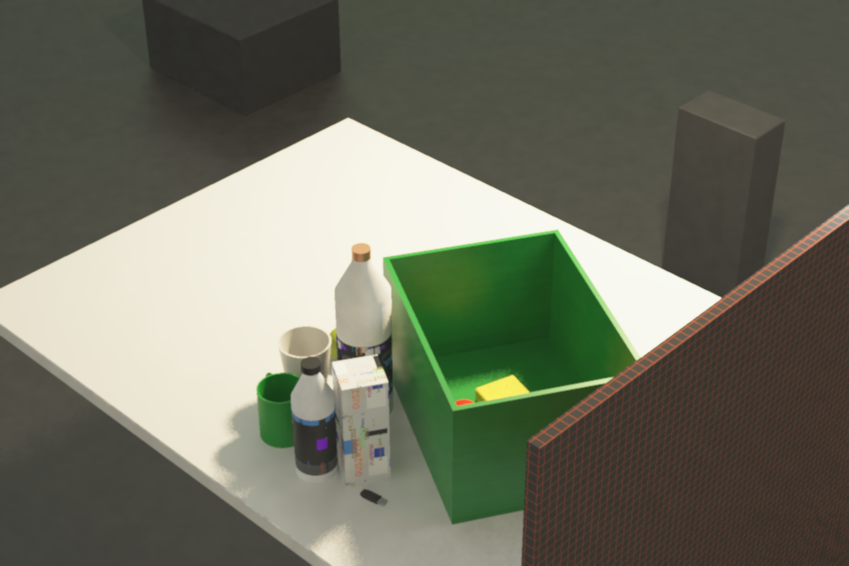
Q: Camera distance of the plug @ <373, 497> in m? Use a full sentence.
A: The estimated depth of the plug @ <373, 497> from the camera is 2.30 meters.
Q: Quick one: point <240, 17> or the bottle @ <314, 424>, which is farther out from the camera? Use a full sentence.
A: Of the bottle @ <314, 424> and point <240, 17>, the more distant from the viewpoint is point <240, 17>.
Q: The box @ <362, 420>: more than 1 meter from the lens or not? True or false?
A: true
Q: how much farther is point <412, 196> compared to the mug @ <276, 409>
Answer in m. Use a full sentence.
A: Depth-wise, point <412, 196> exceeds the mug @ <276, 409> by 0.66 meters.
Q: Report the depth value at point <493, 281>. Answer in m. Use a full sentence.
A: Measured from the camera, point <493, 281> is 2.53 meters away.
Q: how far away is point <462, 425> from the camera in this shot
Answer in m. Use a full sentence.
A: Point <462, 425> is at a depth of 2.16 meters.
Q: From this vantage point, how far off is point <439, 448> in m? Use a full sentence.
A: From the viewpoint of this photo, point <439, 448> is 2.27 meters away.
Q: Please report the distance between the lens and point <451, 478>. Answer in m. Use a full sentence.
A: From the viewpoint of this photo, point <451, 478> is 2.22 meters away.
